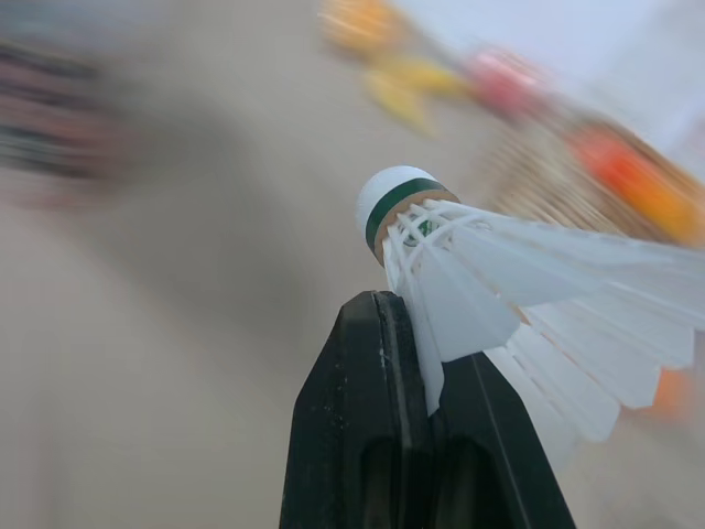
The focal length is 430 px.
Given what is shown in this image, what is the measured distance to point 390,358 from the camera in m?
0.065

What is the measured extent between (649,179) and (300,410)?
41.9 cm

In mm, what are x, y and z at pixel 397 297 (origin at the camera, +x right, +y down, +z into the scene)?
(8, 6, 79)

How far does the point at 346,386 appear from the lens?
61mm

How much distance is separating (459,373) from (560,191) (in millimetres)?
331

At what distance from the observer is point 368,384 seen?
6.1 cm

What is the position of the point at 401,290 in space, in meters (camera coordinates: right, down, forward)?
(0.009, 0.005, 0.083)

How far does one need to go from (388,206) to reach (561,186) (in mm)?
293

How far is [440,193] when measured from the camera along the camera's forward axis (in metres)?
0.106

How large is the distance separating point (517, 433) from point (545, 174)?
340 mm

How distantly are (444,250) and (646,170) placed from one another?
15.20 inches

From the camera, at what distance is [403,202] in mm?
104

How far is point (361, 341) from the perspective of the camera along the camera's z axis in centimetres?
6.7

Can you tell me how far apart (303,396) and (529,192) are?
353mm

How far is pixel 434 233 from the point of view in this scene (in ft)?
0.295

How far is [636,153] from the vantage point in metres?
0.380

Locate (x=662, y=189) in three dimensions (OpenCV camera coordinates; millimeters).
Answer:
(264, -66, 361)

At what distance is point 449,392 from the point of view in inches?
2.44
